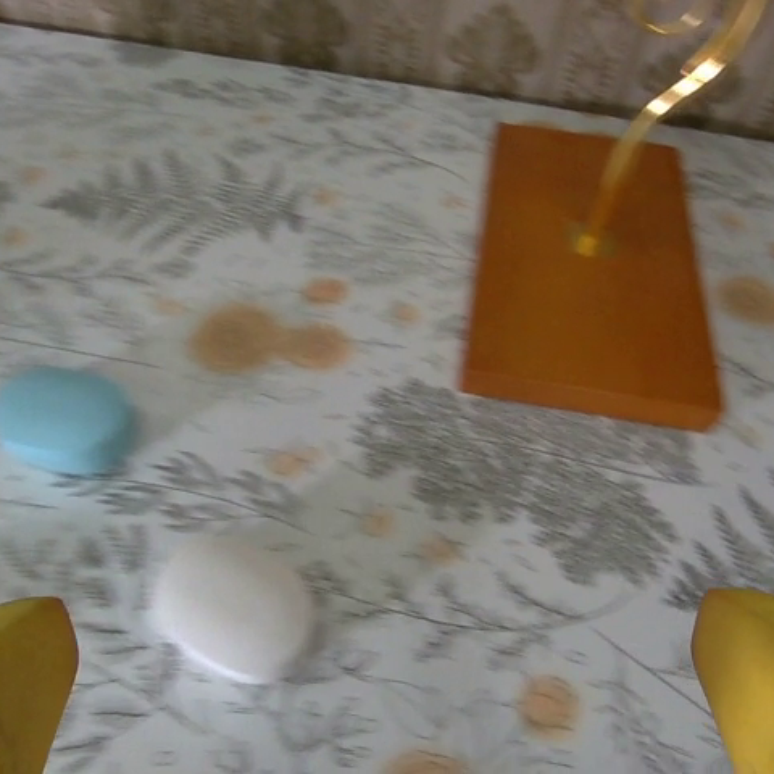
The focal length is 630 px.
fingertips → the gold stem at (x=721, y=49): 27.4 centimetres
